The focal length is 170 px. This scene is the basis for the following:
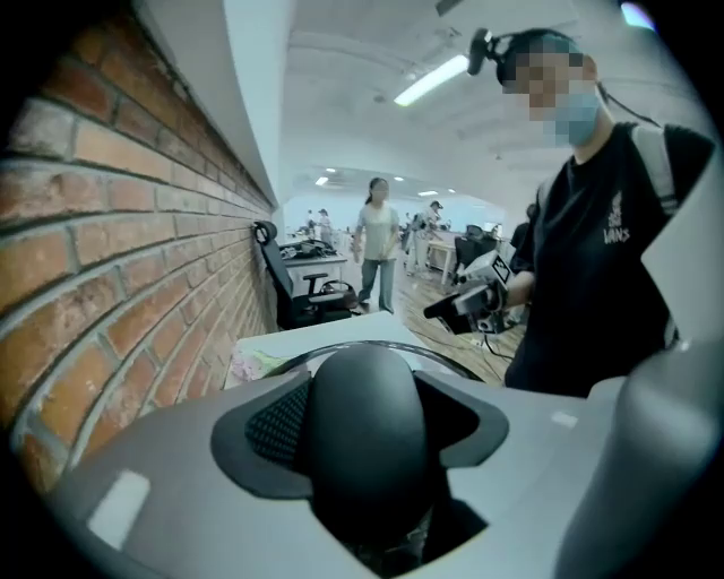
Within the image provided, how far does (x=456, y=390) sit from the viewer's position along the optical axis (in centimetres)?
7.2

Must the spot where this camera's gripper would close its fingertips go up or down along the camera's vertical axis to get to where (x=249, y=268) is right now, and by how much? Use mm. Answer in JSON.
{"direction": "up", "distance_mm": 183}

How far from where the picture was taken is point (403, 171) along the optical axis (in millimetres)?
2939

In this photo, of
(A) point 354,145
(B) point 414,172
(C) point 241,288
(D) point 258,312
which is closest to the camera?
(C) point 241,288

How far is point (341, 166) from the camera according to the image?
8.294 feet

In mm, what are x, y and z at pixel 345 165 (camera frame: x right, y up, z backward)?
(-254, 2172, -2544)

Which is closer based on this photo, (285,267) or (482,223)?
(285,267)

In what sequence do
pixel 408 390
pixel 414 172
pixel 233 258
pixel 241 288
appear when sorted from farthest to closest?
pixel 414 172
pixel 241 288
pixel 233 258
pixel 408 390

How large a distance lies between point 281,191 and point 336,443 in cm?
313.1

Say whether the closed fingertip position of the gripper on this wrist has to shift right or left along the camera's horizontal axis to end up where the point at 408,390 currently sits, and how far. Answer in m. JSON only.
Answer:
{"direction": "right", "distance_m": 0.021}

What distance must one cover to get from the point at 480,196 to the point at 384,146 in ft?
8.965

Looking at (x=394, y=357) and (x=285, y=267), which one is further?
(x=285, y=267)

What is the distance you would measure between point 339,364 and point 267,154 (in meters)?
1.159

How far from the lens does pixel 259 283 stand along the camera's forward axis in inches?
42.99

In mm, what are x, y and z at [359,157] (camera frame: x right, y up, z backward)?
(-21, 2359, -2552)

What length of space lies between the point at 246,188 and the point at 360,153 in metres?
2.591

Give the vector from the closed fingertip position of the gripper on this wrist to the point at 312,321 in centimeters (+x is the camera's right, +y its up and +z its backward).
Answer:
(-35.1, -16.7, -108.5)

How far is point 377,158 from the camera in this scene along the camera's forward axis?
8.733 feet

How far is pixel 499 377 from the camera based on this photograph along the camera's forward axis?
1.239 metres

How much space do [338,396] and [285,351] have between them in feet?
1.544

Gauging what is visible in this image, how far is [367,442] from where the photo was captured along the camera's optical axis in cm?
6.7

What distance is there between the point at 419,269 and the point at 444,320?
3.890 m

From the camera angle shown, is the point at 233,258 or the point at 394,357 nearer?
the point at 394,357

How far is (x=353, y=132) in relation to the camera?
2304 mm

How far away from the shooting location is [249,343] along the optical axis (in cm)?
50.6

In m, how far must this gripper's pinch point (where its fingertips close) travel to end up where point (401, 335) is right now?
0.507

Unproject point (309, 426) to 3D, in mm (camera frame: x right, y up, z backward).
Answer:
(-29, -77, -80)
